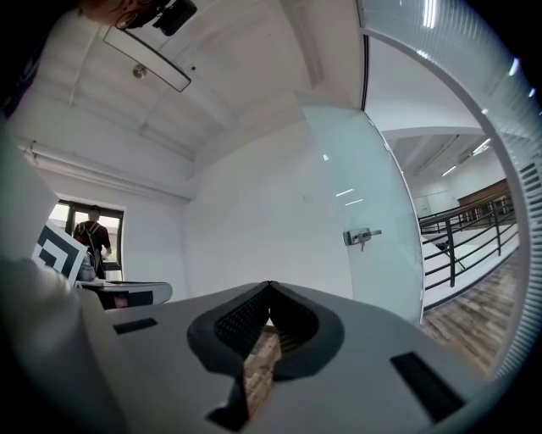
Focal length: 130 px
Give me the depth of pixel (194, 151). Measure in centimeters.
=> 242.8 cm
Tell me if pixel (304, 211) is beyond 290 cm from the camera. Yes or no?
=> no
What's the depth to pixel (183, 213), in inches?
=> 84.3 in
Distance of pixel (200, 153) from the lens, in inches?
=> 91.8 in
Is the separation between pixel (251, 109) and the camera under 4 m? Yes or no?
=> yes
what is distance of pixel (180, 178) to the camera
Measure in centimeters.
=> 216.9 cm
